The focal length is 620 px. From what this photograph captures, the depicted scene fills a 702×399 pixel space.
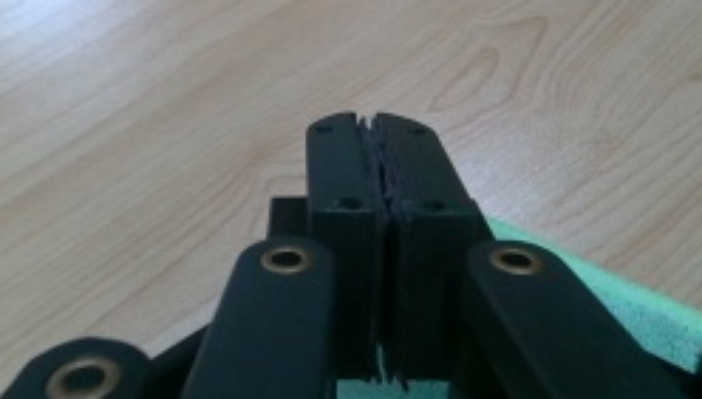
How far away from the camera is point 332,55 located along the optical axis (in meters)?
0.20

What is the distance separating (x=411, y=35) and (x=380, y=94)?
0.03 m

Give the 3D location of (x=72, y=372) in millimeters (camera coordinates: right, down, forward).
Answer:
(-28, 18, 62)

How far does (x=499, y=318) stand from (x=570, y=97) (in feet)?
0.48

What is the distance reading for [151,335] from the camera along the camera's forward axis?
0.486 ft

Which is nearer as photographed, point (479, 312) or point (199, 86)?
point (479, 312)

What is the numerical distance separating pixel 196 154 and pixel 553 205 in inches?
4.04

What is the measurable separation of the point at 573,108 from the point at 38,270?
16.2 cm

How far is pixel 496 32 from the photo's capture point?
8.22 inches

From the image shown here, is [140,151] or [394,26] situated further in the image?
[394,26]

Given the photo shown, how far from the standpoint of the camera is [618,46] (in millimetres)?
210

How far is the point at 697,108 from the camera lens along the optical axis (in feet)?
0.65

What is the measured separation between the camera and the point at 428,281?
0.286 ft

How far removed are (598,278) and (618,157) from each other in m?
0.04

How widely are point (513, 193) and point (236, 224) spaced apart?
0.257ft

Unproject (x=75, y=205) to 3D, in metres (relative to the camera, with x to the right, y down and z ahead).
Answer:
(-0.075, 0.002, 0.164)

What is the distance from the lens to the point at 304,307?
70mm

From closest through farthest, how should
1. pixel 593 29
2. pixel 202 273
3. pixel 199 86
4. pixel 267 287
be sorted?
1. pixel 267 287
2. pixel 202 273
3. pixel 199 86
4. pixel 593 29

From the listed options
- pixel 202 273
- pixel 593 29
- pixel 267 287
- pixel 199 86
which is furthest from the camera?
pixel 593 29

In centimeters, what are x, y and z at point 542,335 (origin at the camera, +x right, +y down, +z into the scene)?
(2.0, 1.4, 6.6)

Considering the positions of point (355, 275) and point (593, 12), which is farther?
point (593, 12)

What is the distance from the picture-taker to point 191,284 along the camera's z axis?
15.6cm

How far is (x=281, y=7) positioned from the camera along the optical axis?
208 millimetres
